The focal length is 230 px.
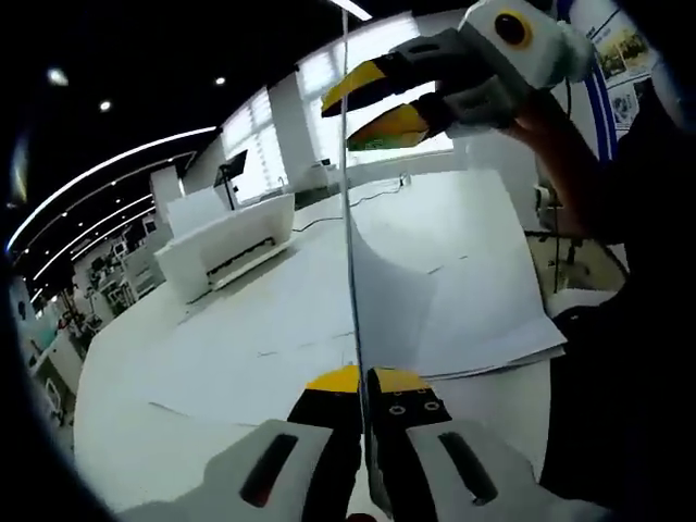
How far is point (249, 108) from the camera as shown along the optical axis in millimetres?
2916

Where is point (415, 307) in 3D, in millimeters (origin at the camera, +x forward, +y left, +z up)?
(264, -62, -55)

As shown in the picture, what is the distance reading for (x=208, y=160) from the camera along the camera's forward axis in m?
4.017

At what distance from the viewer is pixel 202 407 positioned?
0.164m

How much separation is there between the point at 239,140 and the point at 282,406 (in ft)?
14.703

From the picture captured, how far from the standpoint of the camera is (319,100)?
237.7 centimetres

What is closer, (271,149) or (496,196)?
(496,196)

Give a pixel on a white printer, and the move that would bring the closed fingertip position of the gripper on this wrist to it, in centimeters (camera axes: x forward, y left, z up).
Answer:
(224,245), offset (38.2, 35.1, 9.0)

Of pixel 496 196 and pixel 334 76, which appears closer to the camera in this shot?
pixel 496 196

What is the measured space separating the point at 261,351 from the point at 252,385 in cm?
5.4

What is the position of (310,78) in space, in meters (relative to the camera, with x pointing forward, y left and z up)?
(2.255, 0.699, 2.393)

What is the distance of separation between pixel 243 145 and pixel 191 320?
4125 millimetres

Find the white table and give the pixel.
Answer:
[131,435]

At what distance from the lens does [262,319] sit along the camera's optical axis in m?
0.314

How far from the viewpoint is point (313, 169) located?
2325mm

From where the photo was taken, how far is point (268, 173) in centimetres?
333.3

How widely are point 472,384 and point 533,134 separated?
0.230 m

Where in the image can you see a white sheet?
(349, 240)

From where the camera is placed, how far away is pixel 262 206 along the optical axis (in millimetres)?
548

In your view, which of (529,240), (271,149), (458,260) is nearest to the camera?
(458,260)
